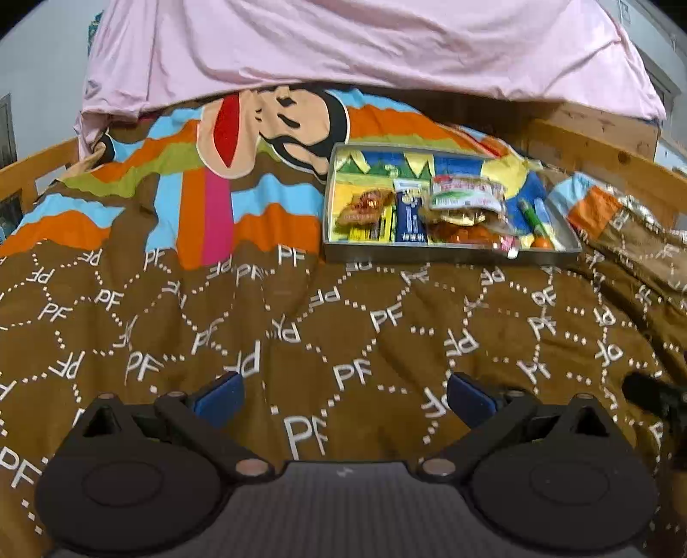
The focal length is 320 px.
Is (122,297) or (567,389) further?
(122,297)

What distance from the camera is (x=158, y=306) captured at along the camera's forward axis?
0.812 feet

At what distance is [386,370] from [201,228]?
30.5 centimetres

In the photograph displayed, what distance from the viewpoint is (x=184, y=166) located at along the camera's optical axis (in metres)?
0.43

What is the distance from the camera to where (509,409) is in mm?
82

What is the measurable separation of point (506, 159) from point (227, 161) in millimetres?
489

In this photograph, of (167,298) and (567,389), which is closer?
(567,389)

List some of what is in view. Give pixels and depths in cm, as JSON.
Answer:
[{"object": "shallow metal tray", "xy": [447, 254], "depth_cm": 36.7}, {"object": "pink sheet", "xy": [344, 47], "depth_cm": 53.3}, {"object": "brown wrapped snack", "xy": [365, 206], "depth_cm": 41.2}, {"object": "blue box", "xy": [410, 215], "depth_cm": 42.2}, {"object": "green tube", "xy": [533, 215], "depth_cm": 42.3}]

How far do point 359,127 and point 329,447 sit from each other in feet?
1.79

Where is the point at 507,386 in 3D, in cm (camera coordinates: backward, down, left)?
(-20.6, 6.4, -11.8)

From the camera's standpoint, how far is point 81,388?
0.557 feet

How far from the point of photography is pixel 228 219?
1.302 feet

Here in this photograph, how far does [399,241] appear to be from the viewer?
0.39m

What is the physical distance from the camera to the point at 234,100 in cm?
53.3

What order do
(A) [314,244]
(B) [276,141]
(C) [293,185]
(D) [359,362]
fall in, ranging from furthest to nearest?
(B) [276,141] > (C) [293,185] > (A) [314,244] > (D) [359,362]

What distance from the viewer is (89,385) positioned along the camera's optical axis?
0.18 metres

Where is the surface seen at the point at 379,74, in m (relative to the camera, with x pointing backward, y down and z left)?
(-0.553, -0.478, -0.070)

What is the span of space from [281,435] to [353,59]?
695 mm
